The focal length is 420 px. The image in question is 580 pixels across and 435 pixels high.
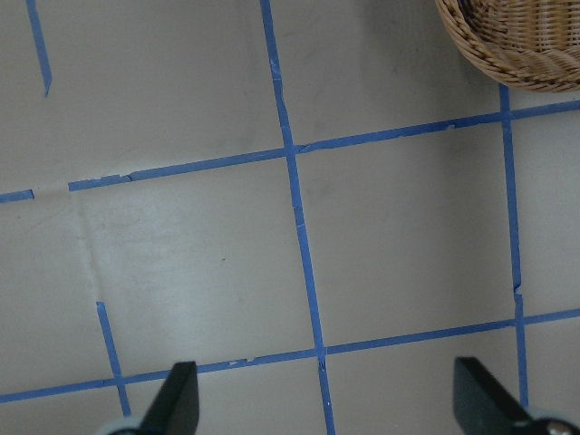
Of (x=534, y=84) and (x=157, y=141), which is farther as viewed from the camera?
(x=157, y=141)

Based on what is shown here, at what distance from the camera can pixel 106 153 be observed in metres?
0.461

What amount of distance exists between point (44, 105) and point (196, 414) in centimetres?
43.0

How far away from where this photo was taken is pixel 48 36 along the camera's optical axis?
440 millimetres

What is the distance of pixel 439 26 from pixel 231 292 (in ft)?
1.195

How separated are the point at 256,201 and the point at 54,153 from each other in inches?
8.91

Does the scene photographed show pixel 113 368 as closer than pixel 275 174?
No

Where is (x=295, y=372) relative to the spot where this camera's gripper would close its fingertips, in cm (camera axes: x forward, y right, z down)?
(34.4, -0.7, 12.8)

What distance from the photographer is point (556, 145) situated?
45.7cm

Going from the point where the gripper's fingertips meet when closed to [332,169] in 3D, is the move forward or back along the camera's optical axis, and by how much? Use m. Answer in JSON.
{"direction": "forward", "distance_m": 0.302}

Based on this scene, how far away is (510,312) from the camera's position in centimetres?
49.0

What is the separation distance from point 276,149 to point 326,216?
9.2cm

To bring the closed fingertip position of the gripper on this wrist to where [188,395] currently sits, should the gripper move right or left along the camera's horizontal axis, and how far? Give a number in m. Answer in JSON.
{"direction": "left", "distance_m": 0.045}

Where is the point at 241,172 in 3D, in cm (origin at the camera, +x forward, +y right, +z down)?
(46.3, -5.5, -4.9)

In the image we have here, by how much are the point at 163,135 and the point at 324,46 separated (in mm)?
196

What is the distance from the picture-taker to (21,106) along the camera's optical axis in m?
0.453

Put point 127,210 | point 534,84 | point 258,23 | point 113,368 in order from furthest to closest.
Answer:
point 113,368
point 127,210
point 258,23
point 534,84

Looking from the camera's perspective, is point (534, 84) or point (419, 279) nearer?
point (534, 84)

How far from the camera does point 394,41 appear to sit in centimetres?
43.9

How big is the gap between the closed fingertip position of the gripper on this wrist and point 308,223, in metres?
0.317

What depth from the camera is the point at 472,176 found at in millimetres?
463

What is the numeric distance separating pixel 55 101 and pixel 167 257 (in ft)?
0.677

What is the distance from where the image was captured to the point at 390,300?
19.22 inches

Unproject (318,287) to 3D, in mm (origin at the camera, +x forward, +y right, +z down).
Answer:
(486, 31, 81)

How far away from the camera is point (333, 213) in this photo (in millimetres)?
471

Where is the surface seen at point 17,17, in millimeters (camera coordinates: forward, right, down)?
(437, -287, -209)

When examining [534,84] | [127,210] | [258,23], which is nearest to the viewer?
[534,84]
